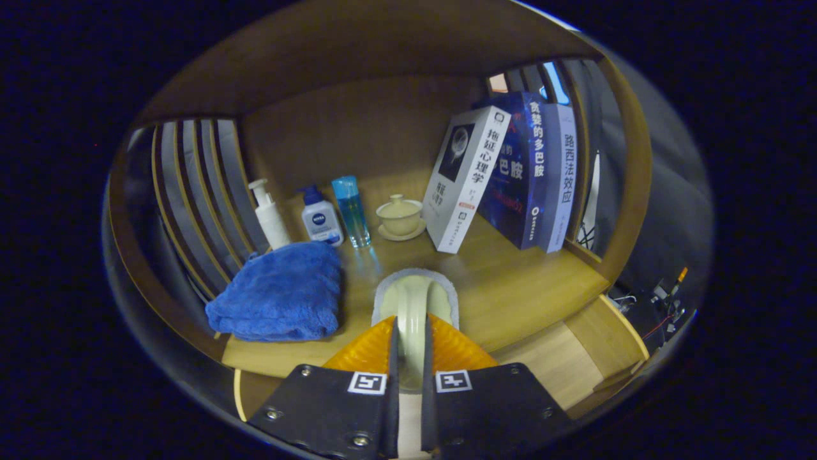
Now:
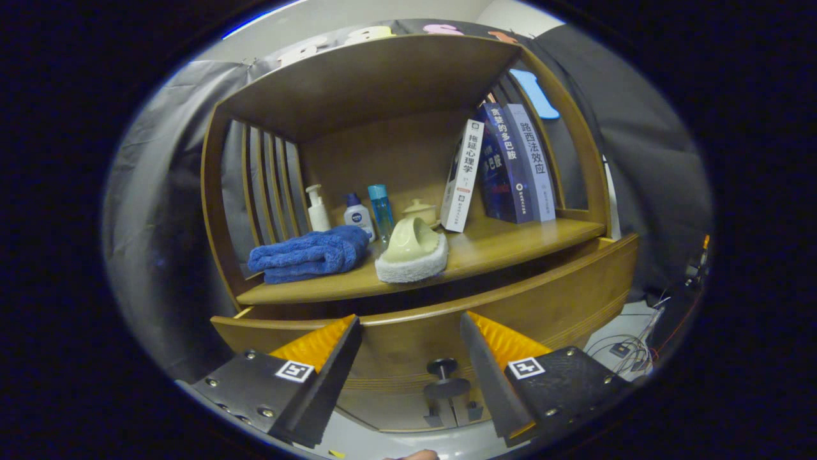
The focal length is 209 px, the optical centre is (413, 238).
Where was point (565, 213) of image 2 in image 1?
[574, 248]
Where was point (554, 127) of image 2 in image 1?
hidden
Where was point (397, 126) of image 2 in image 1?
[375, 88]
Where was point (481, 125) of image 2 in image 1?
[507, 118]
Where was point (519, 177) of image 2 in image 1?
[539, 200]
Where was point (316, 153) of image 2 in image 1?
[262, 127]
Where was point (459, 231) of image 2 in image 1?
[453, 253]
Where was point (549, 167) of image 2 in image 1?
[576, 191]
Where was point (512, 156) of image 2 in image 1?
[539, 172]
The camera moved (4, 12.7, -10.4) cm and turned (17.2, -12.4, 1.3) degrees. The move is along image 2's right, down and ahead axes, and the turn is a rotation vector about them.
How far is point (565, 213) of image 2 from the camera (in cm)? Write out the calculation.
Same point in image 1: (574, 248)
Lens distortion: too large to triangulate
Estimated depth ≈ 28.2 cm
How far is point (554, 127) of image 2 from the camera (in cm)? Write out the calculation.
Same point in image 1: hidden, so can't triangulate
Estimated depth ≈ 53.2 cm
